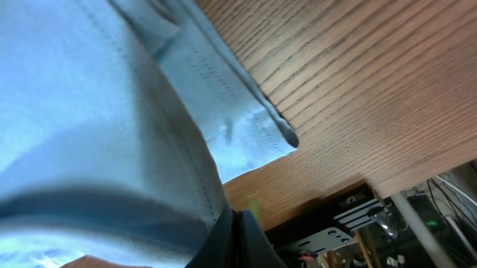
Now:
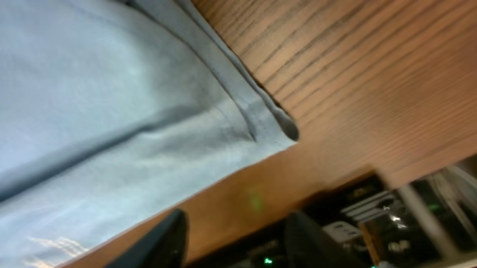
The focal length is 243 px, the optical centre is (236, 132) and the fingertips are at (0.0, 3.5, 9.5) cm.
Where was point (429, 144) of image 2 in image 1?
[413, 156]
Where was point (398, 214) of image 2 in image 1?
[385, 222]
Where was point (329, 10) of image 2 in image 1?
[319, 40]
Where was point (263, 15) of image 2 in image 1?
[264, 43]
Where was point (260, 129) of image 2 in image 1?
[263, 136]
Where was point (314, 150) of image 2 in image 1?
[309, 158]
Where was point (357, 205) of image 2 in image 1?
[348, 213]
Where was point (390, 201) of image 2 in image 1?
[379, 209]
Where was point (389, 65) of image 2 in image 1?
[372, 85]
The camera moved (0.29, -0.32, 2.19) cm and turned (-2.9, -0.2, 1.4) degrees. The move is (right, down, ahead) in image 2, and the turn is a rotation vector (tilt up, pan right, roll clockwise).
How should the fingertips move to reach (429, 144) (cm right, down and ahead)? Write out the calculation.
In image 1: (413, 156)
Lens distortion: small
With the camera's turn undone = (413, 156) rotated by (2.9, 0.2, -1.4) degrees = (414, 139)
Parallax in x = 414 - 429 = -15 px
Pixels from centre = 414 - 236 = 178 px
Depth = (focal length · move right - pixels from centre · move ahead) / parallax = (243 · 0.29 - 178 · 2.19) / (-15) = (70.47 - 389.82) / (-15) = -319.35 / (-15) = 21.3 cm
Right of the camera ≈ 17.2 cm
Down from the camera ≈ 1.1 cm
Offset = (right, down, depth) - fingertips = (17.2, 1.1, 21.3) - (0.0, 3.5, 9.5) = (17.2, -2.4, 11.8) cm
Between the fingers? no
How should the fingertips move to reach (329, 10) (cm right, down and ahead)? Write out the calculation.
In image 1: (319, 40)
Lens distortion: small
With the camera's turn undone = (319, 40) rotated by (2.9, 0.2, -1.4) degrees = (319, 23)
Parallax in y = 23 - 10 = 13 px
Pixels from centre = 23 - 132 = -109 px
Depth = (focal length · move down - pixels from centre · move ahead) / parallax = (243 · (-0.32) - (-109) · 2.19) / 13 = (-77.76 - (-238.71)) / 13 = 160.95 / 13 = 12.4 cm
Right of the camera = (x - centre x) · depth / focal length = (329 - 236) · 12.4 / 243 = 4.7 cm
Down from the camera = (y - centre y) · depth / focal length = (10 - 132) · 12.4 / 243 = -6.2 cm
Offset = (right, down, depth) - fingertips = (4.7, -6.2, 12.4) - (0.0, 3.5, 9.5) = (4.7, -9.7, 2.9) cm
Between the fingers? no
